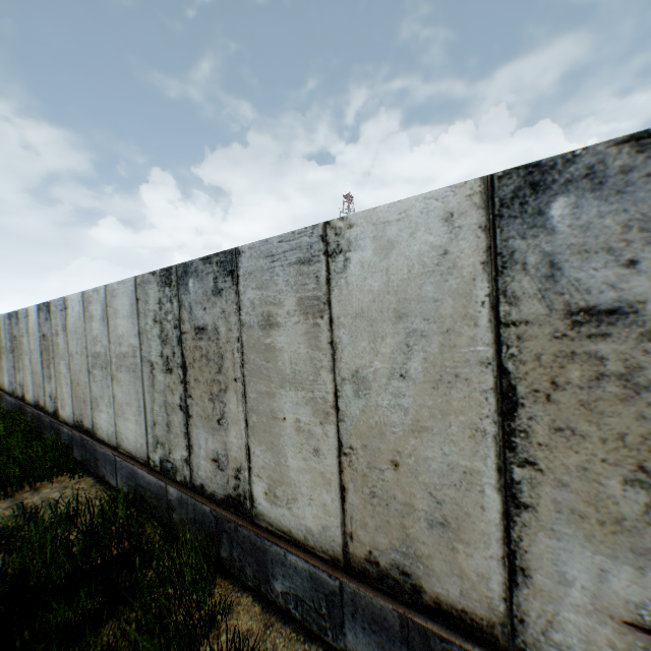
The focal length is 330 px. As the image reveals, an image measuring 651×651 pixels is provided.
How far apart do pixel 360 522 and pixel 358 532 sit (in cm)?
10

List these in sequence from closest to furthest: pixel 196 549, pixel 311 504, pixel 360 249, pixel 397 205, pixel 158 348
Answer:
1. pixel 397 205
2. pixel 360 249
3. pixel 311 504
4. pixel 196 549
5. pixel 158 348

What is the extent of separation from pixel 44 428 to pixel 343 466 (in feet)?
33.1

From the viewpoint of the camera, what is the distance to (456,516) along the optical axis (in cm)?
216

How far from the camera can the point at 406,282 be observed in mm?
2285

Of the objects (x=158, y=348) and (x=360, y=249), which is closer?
(x=360, y=249)

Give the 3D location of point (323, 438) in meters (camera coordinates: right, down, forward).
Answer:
(-0.01, 0.99, 2.83)

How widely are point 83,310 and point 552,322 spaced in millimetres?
7664

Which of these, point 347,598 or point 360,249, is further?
point 347,598

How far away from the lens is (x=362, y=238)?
2482 millimetres

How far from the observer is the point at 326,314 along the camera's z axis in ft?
8.99

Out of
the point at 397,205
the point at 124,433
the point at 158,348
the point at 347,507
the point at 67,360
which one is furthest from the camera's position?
the point at 67,360

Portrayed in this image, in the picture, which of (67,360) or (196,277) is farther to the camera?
(67,360)

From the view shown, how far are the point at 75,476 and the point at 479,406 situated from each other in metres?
7.90

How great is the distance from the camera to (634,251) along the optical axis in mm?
1566

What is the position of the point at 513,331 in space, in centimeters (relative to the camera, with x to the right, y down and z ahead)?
(109, 3, 190)

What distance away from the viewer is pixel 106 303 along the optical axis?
5734 mm

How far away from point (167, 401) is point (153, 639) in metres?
2.51

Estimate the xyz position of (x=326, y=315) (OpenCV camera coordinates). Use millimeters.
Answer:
(4, -81, 2740)

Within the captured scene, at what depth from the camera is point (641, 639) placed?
1.63 metres

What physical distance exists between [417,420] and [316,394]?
92 cm

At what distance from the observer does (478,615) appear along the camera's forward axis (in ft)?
6.91

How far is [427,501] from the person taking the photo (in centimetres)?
228
